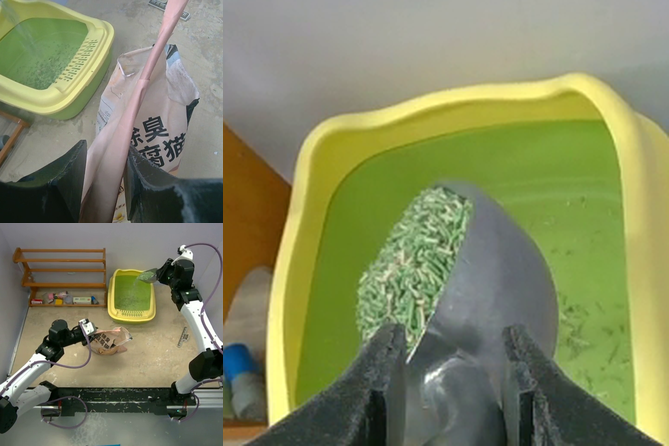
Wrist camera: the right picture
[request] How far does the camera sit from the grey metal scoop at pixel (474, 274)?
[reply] Around 162 mm
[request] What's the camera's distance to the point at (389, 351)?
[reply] Around 123 mm
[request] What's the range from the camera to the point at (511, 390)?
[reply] Around 116 mm
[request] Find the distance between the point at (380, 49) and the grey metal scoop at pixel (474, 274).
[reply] Around 358 mm
